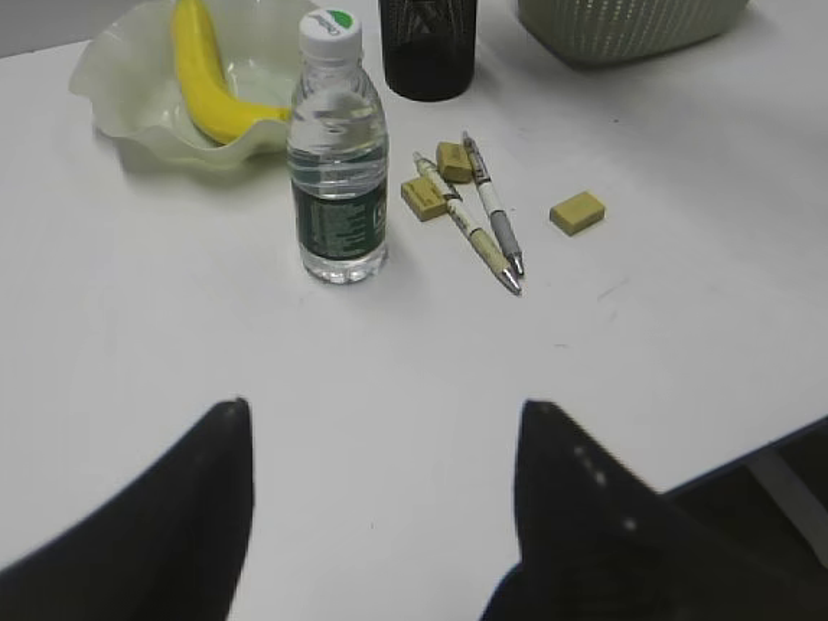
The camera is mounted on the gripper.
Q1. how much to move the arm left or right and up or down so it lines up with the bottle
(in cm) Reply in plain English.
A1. To line the gripper up with the bottle, it should move 1.9 centimetres left and 0.2 centimetres up.

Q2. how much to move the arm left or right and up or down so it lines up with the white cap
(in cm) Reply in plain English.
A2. To line the gripper up with the white cap, it should move 2.3 centimetres left and 5.6 centimetres up.

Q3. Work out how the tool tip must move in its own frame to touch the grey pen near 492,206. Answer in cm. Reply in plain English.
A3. Using the gripper's own axes, the move from the fingertips to the grey pen near 492,206 is 8.3 centimetres right, 6.8 centimetres down and 38.1 centimetres forward.

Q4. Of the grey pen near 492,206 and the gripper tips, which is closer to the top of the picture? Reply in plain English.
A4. The grey pen near 492,206 is closer to the top edge than the gripper tips.

